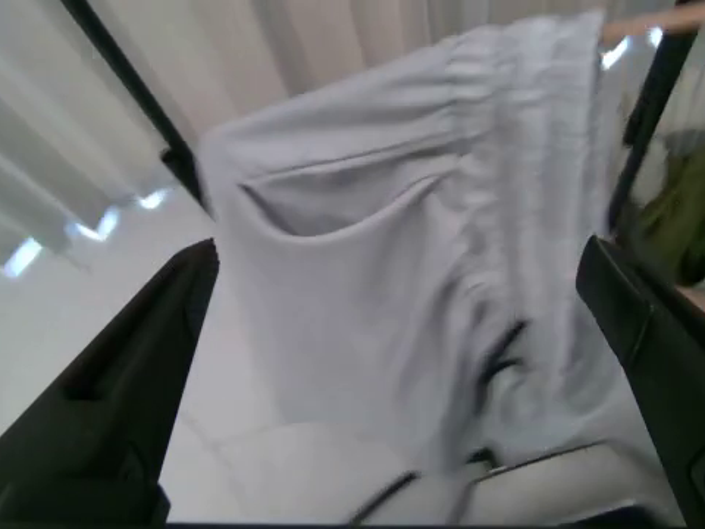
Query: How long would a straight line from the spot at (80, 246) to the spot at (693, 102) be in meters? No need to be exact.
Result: They're about 1.8 metres apart.
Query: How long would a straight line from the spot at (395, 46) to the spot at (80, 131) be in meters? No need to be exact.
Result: They're about 1.0 metres apart.
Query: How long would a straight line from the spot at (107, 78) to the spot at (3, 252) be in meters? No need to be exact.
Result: They're about 0.8 metres apart.
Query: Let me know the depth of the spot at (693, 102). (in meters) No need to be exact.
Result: 0.9 metres.
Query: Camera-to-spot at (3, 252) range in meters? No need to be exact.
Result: The camera is 1.6 metres from the spot at (3, 252).
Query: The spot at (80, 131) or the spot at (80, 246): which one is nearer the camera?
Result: The closer one is the spot at (80, 131).
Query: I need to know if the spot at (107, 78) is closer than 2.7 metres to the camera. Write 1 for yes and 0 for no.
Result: 1
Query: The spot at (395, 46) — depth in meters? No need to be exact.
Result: About 1.4 metres.
